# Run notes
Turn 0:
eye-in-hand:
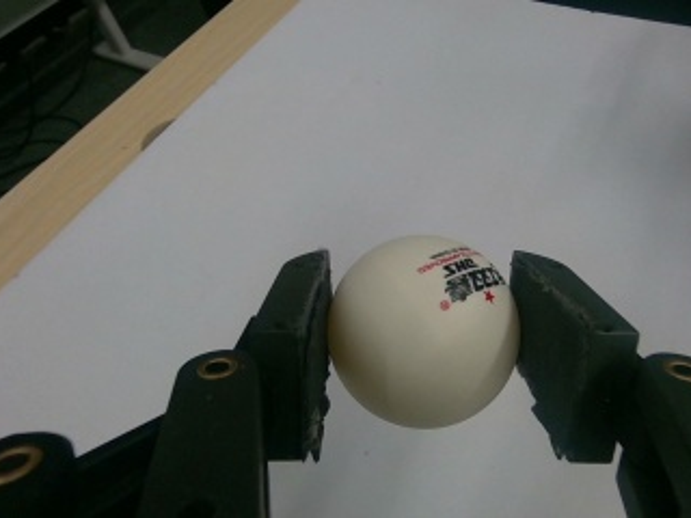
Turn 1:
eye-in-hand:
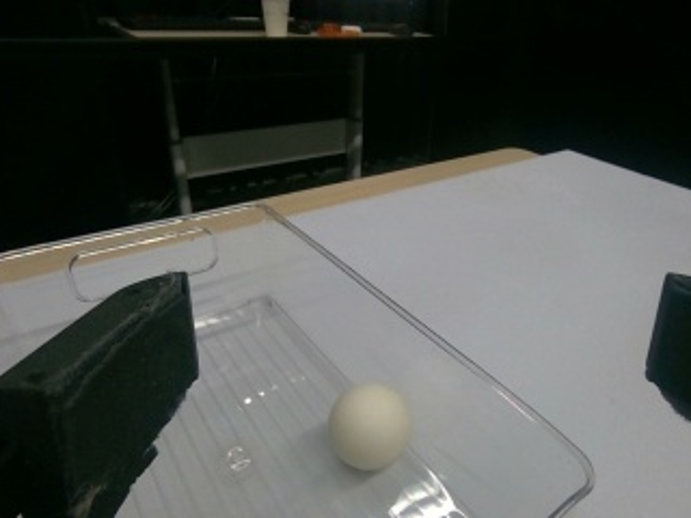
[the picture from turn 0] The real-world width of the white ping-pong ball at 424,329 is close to 3.3 cm.
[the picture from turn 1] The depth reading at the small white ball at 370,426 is 21.6 cm.
